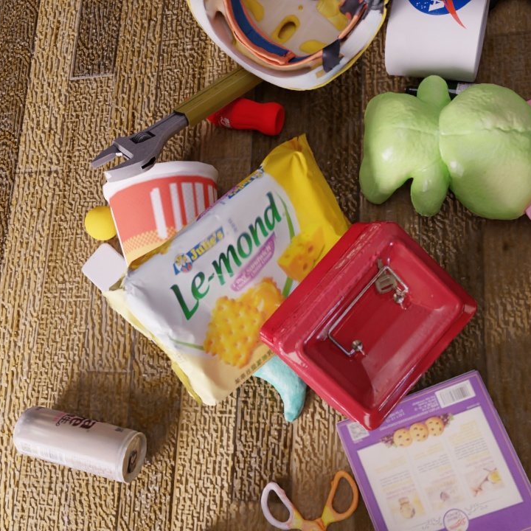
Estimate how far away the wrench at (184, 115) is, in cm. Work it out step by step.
Edge pixels: (105, 171), (262, 79)
Actual size parallel to the image plane ≈ 19.5 cm
Size in pixels = √((262 - 105)² + (171 - 79)²) = 182 px
Focal length ≈ 680 px
Distance from the camera = focal length · actual size / size in pixels = 680 · 19.5 / 182 = 72.9 cm
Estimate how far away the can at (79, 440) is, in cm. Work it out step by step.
Edge pixels: (15, 425), (144, 461)
Actual size parallel to the image plane ≈ 14.2 cm
Size in pixels = √((144 - 15)² + (461 - 425)²) = 134 px
Distance from the camera = focal length · actual size / size in pixels = 680 · 14.2 / 134 = 72.1 cm
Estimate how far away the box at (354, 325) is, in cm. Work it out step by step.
Edge pixels: (427, 252), (307, 385)
Actual size parallel to the image plane ≈ 16.5 cm
Size in pixels = √((427 - 307)² + (385 - 252)²) = 179 px
Distance from the camera = focal length · actual size / size in pixels = 680 · 16.5 / 179 = 62.7 cm
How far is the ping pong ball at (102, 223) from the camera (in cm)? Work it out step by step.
Edge pixels: (100, 206), (100, 240)
Actual size parallel to the image plane ≈ 4.0 cm
Size in pixels = 240 - 206 = 34 px
Distance from the camera = focal length · actual size / size in pixels = 680 · 4.0 / 34 = 80.0 cm
